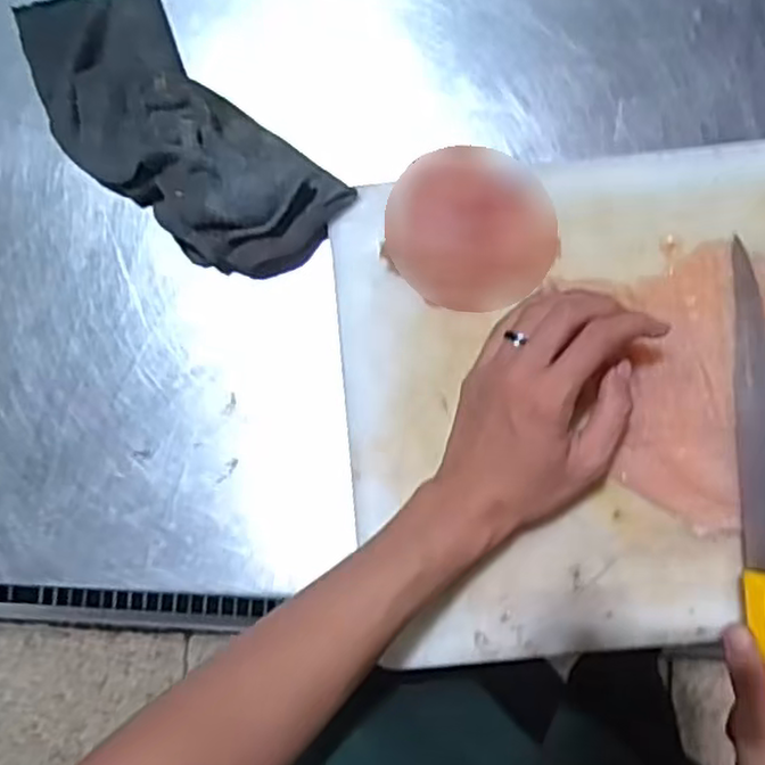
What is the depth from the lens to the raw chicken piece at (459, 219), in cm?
47.4
